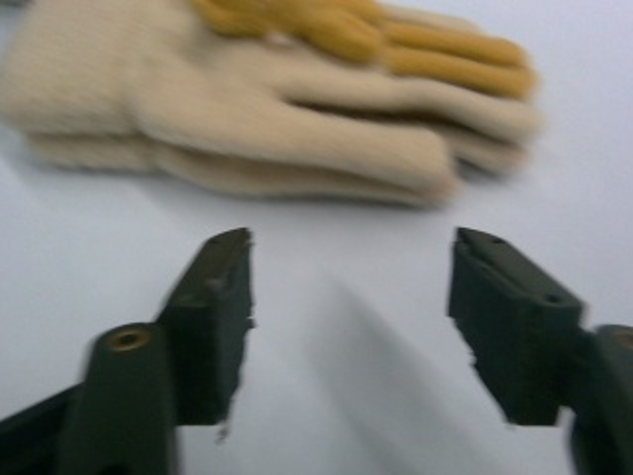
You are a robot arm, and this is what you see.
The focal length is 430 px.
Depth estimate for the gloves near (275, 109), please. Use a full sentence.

From the lens, the gloves near (275, 109) is about 14.5 cm away.

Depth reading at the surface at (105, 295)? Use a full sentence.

From the lens, the surface at (105, 295) is about 14.1 cm away.

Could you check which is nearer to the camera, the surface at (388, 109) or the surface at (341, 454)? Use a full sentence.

Of the surface at (388, 109) and the surface at (341, 454), the lower depth value goes to the surface at (341, 454).

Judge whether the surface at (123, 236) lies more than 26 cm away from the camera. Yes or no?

no

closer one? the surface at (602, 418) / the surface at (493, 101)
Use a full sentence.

Between the surface at (602, 418) and the surface at (493, 101), the one more in the foreground is the surface at (602, 418).

